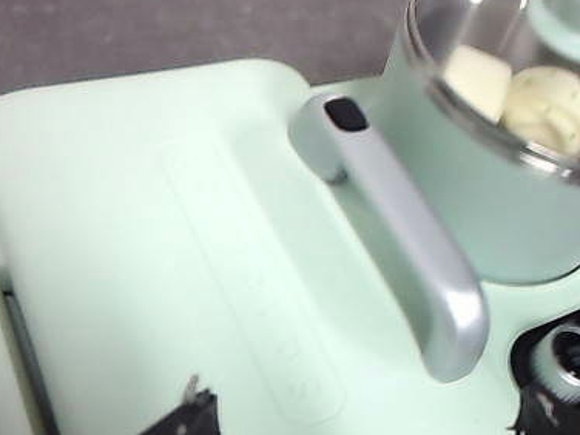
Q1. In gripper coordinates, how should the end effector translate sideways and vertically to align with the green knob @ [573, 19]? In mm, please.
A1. Right: 92 millimetres, up: 54 millimetres

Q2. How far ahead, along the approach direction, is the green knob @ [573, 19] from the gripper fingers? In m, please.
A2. 0.235 metres

